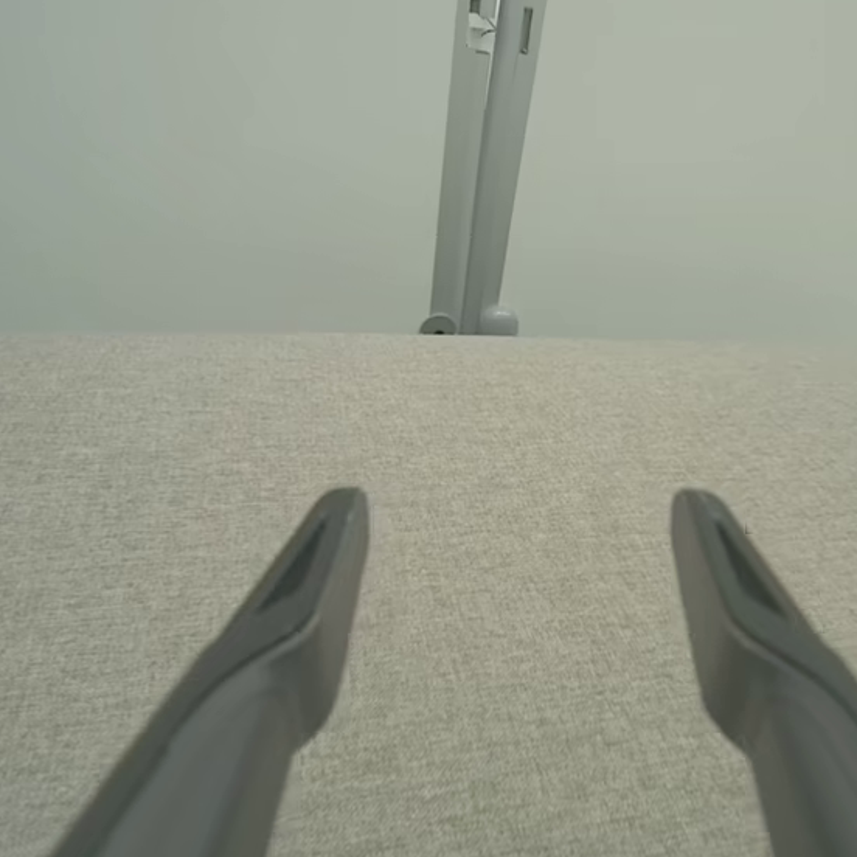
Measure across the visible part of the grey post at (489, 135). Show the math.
True size ≈ 6.9 cm
Opposite edges: (445, 131), (524, 139)
Size in the image = √((524 − 445)² + (139 − 131)²) = 79 px
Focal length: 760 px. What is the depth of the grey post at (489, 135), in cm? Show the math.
Depth = focal length × true size / size in the image = 760 × 6.9 / 79 = 66.4 cm
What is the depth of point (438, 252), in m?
0.687
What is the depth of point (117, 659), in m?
0.188
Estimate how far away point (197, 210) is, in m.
0.607
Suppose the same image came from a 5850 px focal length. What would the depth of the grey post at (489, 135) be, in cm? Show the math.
Depth = focal length × true size / size in the image = 5850 × 6.9 / 79 = 510.9 cm
